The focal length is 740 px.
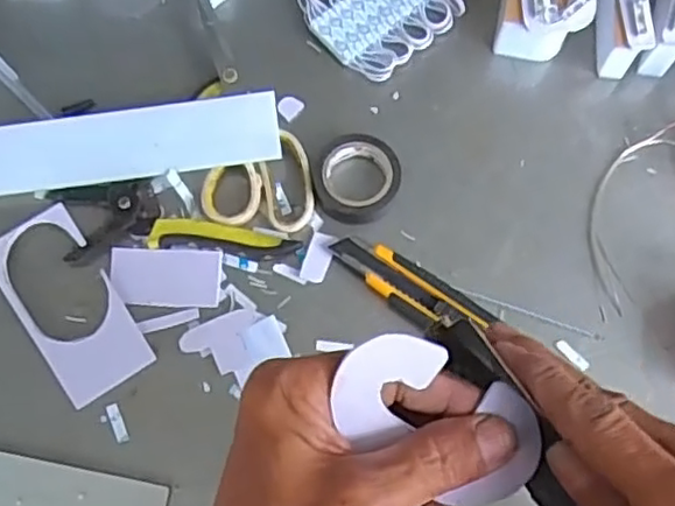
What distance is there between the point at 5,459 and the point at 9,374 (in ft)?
0.175

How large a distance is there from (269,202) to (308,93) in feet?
0.300

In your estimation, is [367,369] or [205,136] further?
[205,136]

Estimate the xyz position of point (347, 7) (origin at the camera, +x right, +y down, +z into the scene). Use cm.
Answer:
(0.8, -18.4, 55.4)

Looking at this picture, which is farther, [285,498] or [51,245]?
[51,245]

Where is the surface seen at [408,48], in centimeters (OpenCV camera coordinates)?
(5.2, -15.0, 53.8)

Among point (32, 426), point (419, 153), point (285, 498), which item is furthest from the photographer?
point (419, 153)

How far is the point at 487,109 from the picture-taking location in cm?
53.8

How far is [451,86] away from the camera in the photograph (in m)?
0.544

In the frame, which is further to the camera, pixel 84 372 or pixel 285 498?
pixel 84 372

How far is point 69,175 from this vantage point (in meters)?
0.529

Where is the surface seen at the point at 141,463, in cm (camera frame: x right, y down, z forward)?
(-12.5, 13.4, 47.7)

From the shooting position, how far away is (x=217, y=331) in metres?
0.491

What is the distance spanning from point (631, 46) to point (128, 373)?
0.409 m

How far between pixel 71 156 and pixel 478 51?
307 mm

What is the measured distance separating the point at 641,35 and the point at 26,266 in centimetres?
45.0

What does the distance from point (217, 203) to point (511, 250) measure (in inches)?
8.14

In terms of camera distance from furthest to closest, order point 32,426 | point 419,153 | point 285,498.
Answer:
point 419,153 → point 32,426 → point 285,498

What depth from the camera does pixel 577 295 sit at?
19.68 inches

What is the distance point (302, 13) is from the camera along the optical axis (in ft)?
1.844

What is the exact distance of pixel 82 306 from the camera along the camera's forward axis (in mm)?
501

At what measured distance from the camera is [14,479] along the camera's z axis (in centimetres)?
47.1

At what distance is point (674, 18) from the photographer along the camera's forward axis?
0.505m
